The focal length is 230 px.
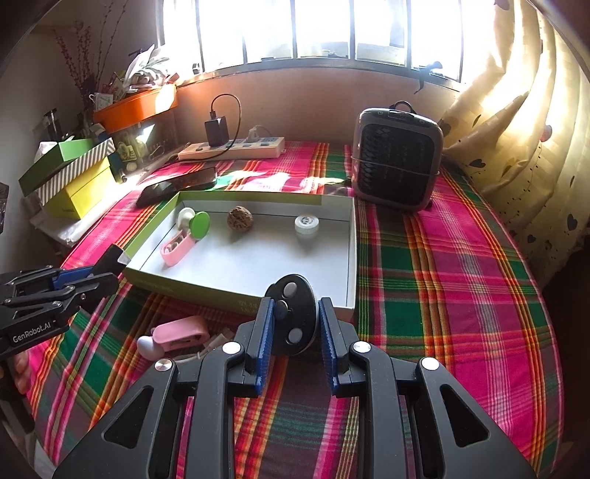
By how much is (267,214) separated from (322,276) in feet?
0.391

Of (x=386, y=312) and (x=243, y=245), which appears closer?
(x=386, y=312)

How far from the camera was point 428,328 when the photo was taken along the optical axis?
16.8cm

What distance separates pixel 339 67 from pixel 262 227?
0.448 metres

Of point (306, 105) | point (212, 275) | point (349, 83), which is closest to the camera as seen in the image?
point (212, 275)

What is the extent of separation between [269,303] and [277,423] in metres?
0.096

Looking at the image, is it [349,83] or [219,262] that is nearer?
[219,262]

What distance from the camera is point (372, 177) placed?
277 millimetres

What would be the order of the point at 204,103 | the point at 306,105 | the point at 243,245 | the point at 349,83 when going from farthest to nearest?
the point at 204,103 → the point at 306,105 → the point at 349,83 → the point at 243,245

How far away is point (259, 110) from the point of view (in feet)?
1.737

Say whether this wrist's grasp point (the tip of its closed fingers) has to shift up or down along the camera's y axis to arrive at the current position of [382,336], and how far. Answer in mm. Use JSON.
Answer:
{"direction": "down", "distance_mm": 38}

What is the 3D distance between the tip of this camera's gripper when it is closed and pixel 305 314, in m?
0.019

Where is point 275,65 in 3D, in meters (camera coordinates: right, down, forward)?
(-0.045, -0.460, 0.437)

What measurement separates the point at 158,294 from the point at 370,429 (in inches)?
9.15

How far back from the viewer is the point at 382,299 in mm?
195

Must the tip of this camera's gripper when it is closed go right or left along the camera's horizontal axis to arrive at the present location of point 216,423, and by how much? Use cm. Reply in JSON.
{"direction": "left", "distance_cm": 2.1}

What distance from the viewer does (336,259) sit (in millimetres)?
232

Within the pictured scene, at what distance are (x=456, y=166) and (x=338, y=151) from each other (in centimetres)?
30.6

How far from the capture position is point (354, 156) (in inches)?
11.04

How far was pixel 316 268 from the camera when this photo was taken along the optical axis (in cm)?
22.4

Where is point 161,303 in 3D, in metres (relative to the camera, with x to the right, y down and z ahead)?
(-0.135, 0.058, 0.199)

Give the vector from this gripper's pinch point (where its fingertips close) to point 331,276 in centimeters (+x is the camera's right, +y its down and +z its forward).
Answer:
(3.6, -0.8, 8.6)

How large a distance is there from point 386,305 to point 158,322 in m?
0.217

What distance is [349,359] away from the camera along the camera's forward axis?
7.5 centimetres

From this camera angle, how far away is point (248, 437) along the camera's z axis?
115 millimetres

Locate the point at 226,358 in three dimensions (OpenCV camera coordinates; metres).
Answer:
(-0.023, 0.039, 0.071)

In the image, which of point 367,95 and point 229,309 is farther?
point 367,95
